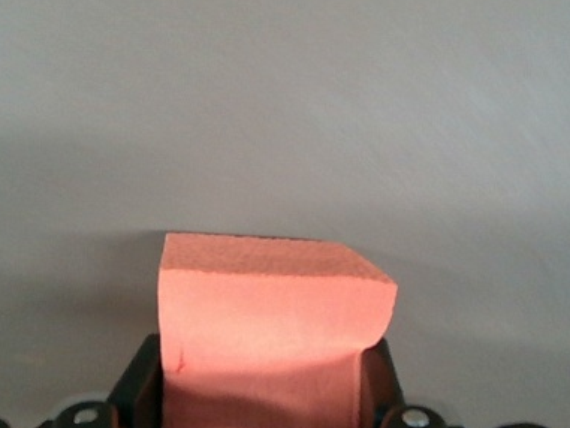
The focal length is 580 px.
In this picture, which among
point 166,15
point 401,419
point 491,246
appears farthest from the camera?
point 491,246

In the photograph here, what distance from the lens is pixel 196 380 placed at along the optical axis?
14.5 cm

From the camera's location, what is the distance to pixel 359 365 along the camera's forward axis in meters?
0.150

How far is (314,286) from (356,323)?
0.015 meters

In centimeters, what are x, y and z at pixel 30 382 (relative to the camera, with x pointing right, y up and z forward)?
(-8.6, -5.7, 20.4)

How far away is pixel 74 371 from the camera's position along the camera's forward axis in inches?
8.03

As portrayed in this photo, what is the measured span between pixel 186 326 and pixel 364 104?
0.103m

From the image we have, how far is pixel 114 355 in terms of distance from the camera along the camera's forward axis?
20.4 cm

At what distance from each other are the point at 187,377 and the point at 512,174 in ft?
0.455

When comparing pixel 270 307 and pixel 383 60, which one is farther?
pixel 383 60

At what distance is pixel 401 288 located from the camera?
212 mm

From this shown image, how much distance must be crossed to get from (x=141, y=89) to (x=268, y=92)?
1.70 inches

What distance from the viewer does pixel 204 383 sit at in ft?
0.478

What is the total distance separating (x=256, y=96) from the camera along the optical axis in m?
0.200

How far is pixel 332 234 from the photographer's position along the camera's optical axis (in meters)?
0.208

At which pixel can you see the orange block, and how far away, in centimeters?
(262, 365), 14.7 centimeters

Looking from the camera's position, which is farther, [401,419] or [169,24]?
[169,24]

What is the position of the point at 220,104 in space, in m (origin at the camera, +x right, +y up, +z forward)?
(-0.022, 0.038, 0.199)
